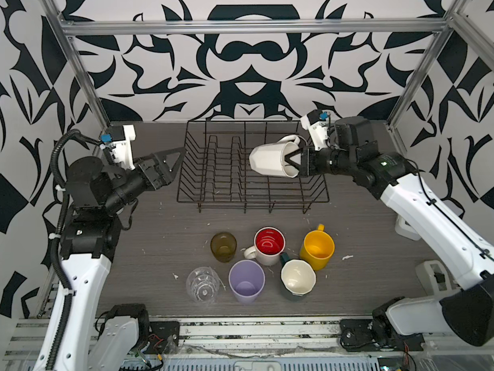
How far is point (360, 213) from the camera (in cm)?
98.0
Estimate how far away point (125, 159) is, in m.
0.599
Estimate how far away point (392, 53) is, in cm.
105.0
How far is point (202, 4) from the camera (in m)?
0.918
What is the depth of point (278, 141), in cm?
78.2
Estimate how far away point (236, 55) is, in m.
1.047
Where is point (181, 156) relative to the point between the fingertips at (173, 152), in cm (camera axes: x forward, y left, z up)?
-4.9, -2.6, -0.8
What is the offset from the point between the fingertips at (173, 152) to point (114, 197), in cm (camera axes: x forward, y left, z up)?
-11.3, 8.6, -8.4
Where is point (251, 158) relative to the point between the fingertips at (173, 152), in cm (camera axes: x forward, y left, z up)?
8.5, -17.7, -1.6
